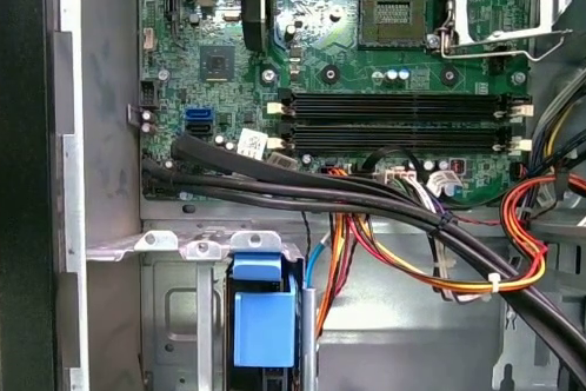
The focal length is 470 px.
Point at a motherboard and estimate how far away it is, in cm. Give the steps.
Pixel: (292, 59)
Opposite edges: (141, 77), (527, 77)
Size in pixels = 527 − 141 = 386 px
Real size ≈ 24.4 cm
Depth = focal length × real size ÷ size in pixels = 470 × 24.4 ÷ 386 = 29.7 cm
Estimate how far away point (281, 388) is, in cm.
17.0
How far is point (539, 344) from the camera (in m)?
0.262
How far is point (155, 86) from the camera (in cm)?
28.7
